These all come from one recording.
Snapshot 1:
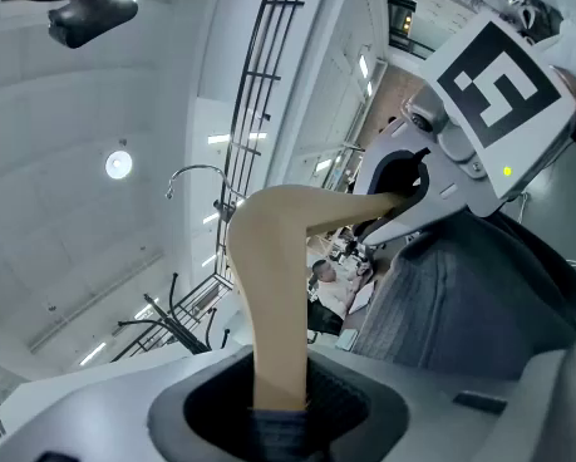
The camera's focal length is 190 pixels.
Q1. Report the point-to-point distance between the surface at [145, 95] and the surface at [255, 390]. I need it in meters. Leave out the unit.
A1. 4.89

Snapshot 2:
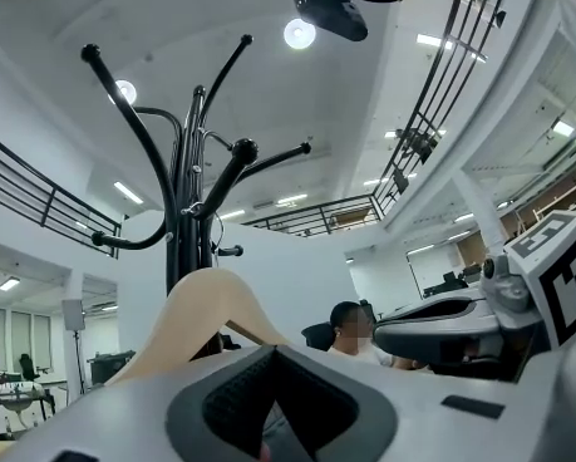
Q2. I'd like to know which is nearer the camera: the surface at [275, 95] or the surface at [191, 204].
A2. surface at [191, 204]

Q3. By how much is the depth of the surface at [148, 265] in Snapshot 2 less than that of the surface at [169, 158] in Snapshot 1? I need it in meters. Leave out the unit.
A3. 1.43

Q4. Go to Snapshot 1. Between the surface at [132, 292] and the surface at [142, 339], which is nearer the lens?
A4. surface at [142, 339]

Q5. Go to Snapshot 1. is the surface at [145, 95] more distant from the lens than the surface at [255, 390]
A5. Yes.

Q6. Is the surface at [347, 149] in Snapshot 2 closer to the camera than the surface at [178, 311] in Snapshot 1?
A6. No.

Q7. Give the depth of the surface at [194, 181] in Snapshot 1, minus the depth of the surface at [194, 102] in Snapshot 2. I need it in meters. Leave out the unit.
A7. 4.35

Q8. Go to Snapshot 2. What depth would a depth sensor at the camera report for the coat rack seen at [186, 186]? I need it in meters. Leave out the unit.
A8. 0.22

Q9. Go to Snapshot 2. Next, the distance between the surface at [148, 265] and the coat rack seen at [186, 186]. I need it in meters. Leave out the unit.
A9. 3.29

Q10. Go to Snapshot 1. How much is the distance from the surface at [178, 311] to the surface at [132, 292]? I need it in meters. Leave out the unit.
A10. 1.69

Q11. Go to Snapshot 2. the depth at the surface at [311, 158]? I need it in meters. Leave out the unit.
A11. 5.43

